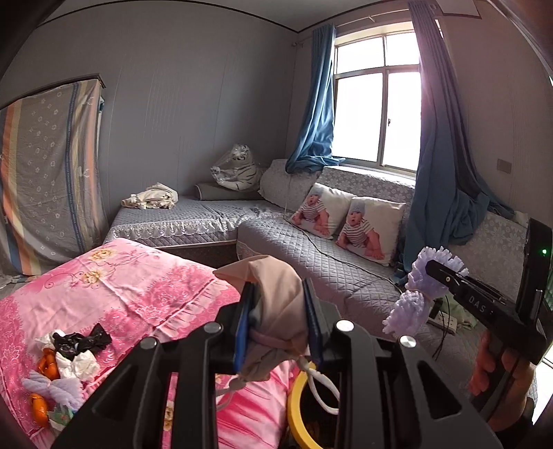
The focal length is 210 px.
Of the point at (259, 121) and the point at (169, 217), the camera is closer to the point at (169, 217).
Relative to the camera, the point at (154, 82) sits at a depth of 5 feet.
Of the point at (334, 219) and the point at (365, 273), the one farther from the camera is the point at (334, 219).
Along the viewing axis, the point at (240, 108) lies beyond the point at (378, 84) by 2 feet.
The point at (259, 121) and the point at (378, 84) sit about 5 feet from each other.
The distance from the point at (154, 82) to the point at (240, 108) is 4 feet.
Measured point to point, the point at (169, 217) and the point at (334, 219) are 4 feet apart.
